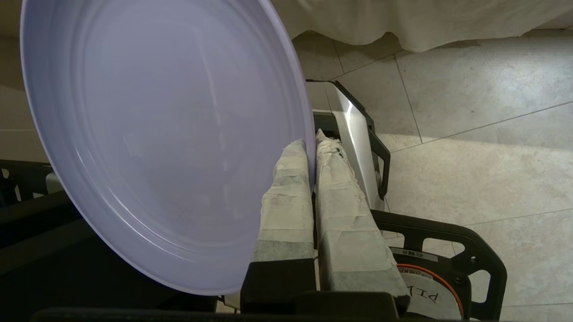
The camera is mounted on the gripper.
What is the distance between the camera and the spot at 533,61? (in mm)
approximately 868 mm

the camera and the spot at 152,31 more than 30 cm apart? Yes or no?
no

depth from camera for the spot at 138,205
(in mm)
approximately 210 mm

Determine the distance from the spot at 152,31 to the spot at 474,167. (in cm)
approximately 110.6 cm

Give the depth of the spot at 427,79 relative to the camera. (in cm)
approximately 98.1 cm

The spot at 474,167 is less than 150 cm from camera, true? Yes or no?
yes

